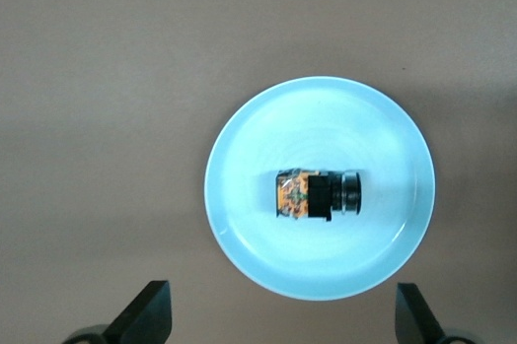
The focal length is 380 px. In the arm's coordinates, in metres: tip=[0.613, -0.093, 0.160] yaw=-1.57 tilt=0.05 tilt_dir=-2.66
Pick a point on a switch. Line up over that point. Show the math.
Switch: at (318, 195)
Spot straight below the gripper: (290, 215)
Error right in the picture ≈ 0.022 m
Error up in the picture ≈ 0.016 m
Picture right, in the arm's axes = (cos(yaw), sin(yaw)) = (cos(-1.57), sin(-1.57)) = (0.001, -1.000)
Picture up, in the arm's axes = (-sin(yaw), cos(yaw)) = (1.000, 0.001)
Move = error right × picture right + error up × picture up = 0.022 × (0.001, -1.000) + 0.016 × (1.000, 0.001) = (0.016, -0.022) m
Target = tip + move = (0.613, -0.093) + (0.016, -0.022) = (0.629, -0.115) m
Length of the move = √(0.016² + (-0.022)²) = 0.027 m
Lined up already (within 0.02 m)? 0.027 ≥ 0.02, so no
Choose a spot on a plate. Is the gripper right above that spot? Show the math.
Plate: at (284, 119)
Spot straight below the gripper: (290, 215)
Error right in the picture ≈ -0.003 m
Error up in the picture ≈ 0.074 m
Picture right, in the arm's axes = (cos(yaw), sin(yaw)) = (cos(-1.57), sin(-1.57)) = (0.001, -1.000)
Picture up, in the arm's axes = (-sin(yaw), cos(yaw)) = (1.000, 0.001)
Move = error right × picture right + error up × picture up = -0.003 × (0.001, -1.000) + 0.074 × (1.000, 0.001) = (0.074, 0.003) m
Target = tip + move = (0.613, -0.093) + (0.074, 0.003) = (0.687, -0.090) m
Length of the move = √(0.074² + 0.003²) = 0.074 m
Lined up (within 0.02 m)? 0.074 ≥ 0.02, so no
